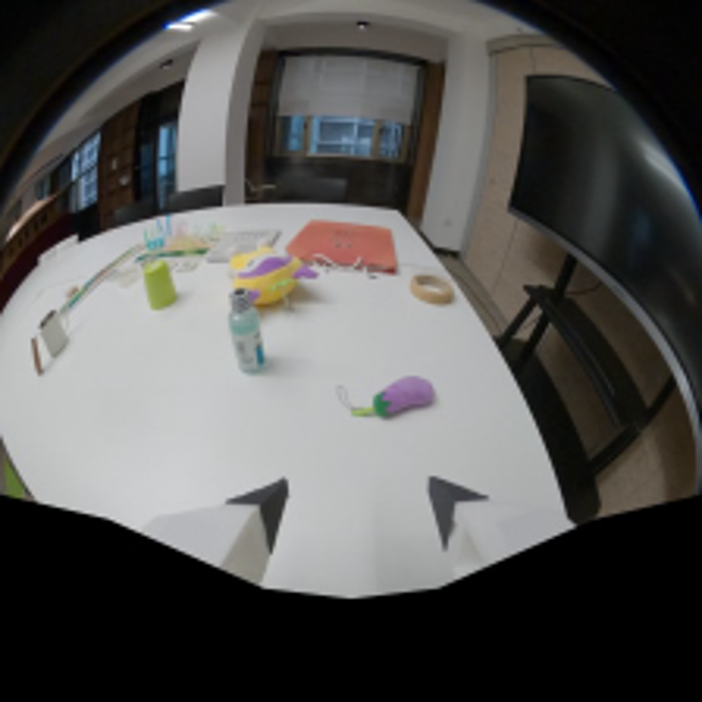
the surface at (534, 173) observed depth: 38.2 in.
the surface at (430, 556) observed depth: 8.2 in.
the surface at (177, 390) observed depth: 13.0 in.
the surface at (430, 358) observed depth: 16.9 in.
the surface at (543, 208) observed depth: 38.4 in.
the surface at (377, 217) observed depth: 43.3 in.
